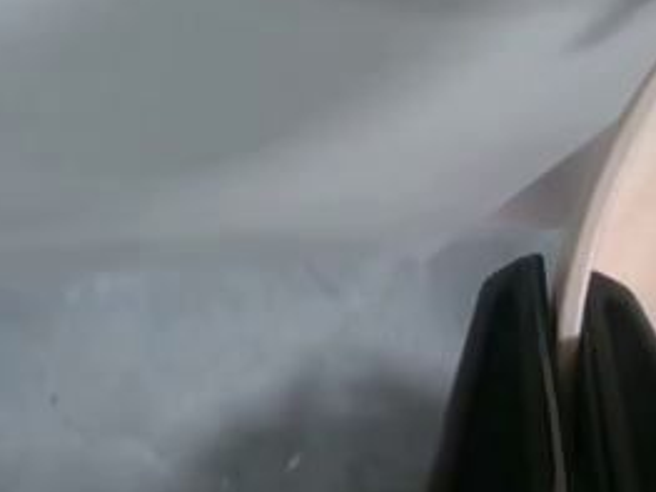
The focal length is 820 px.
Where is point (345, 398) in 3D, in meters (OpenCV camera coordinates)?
(0.017, 0.135, 0.725)

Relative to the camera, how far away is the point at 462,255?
0.758m

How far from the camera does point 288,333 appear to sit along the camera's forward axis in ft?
2.354

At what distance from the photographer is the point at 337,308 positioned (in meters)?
0.727

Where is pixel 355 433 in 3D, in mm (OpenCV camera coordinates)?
(25, 167, 725)

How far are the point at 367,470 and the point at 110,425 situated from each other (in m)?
0.217

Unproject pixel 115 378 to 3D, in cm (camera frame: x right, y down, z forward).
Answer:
(-16.6, 10.8, 69.4)

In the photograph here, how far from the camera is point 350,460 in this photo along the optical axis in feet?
2.363

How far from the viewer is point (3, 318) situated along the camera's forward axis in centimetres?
68.8

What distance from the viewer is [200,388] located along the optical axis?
703 mm

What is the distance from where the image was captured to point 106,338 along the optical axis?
0.695 meters

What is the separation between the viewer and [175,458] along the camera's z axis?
0.698 meters

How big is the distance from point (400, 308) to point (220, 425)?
18.4cm

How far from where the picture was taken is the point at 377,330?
28.87 inches
